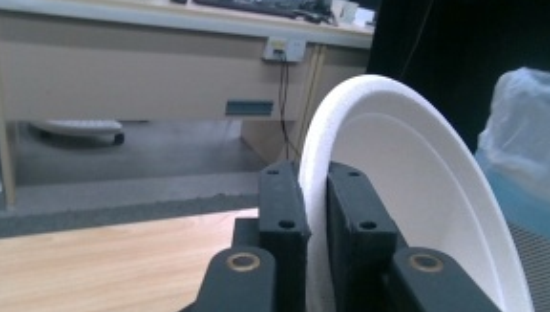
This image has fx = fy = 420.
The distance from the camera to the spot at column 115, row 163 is 188 cm.
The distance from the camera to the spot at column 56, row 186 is 162 cm.
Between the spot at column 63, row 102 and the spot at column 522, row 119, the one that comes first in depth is the spot at column 522, row 119.
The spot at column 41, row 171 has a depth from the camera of 170 cm.
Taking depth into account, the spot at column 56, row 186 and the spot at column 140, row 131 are 70 cm apart.
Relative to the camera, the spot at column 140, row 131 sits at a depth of 226 cm.
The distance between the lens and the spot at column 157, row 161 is 197 cm.
